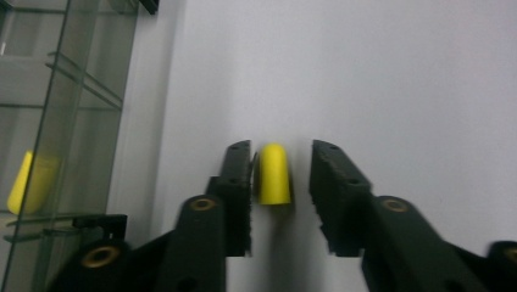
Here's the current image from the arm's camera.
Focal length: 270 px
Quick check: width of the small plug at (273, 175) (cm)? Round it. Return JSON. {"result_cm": 1}
